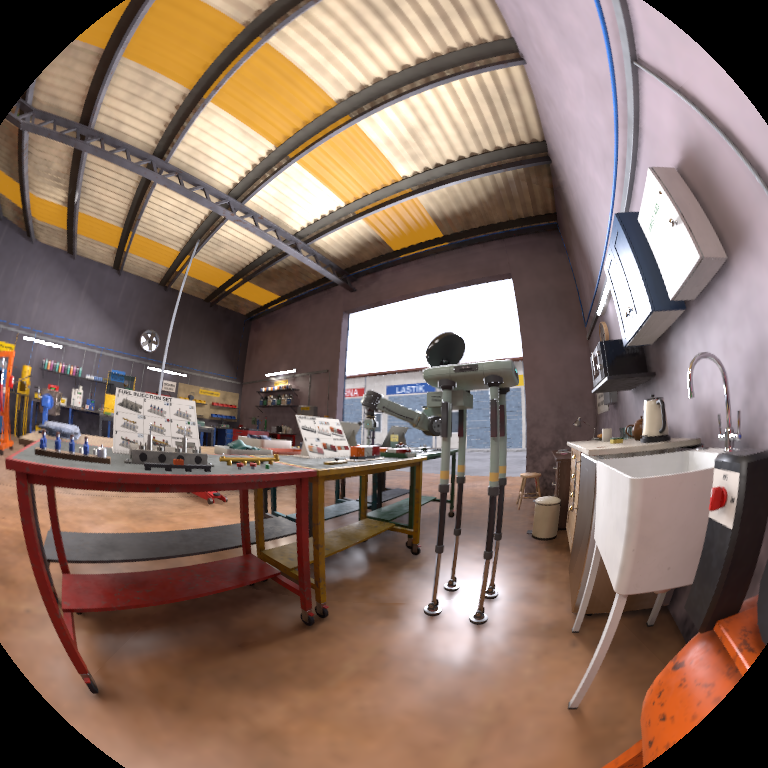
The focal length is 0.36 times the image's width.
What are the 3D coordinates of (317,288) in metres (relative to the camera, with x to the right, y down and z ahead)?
(-1.704, -2.447, 6.735)

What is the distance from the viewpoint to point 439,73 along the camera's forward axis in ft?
5.269

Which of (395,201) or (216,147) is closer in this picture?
(216,147)

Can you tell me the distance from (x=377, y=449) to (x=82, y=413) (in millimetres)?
7435

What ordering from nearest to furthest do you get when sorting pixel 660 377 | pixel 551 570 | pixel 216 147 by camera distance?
pixel 660 377, pixel 551 570, pixel 216 147

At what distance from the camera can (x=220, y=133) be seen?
2.181 metres

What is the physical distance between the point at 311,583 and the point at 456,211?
5078mm

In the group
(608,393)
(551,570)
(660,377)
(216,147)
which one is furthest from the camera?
(216,147)

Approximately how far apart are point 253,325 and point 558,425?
8.832 meters

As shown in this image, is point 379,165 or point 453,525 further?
point 379,165

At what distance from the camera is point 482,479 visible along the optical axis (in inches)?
220.22

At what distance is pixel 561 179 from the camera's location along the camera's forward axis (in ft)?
7.805

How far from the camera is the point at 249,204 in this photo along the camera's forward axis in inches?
145.45

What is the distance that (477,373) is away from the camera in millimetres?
1221

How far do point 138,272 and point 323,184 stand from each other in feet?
18.772

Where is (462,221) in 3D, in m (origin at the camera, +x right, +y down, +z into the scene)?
(1.378, -2.852, 4.198)

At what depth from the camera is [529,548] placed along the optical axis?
1.824 metres

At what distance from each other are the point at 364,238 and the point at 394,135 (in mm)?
2379

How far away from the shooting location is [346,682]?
60.1 cm

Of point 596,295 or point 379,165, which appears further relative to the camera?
point 379,165

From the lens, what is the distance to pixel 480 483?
5.121m

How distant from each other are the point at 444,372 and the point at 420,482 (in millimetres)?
1074

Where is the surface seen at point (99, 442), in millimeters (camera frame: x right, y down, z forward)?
(-1527, 314, 914)
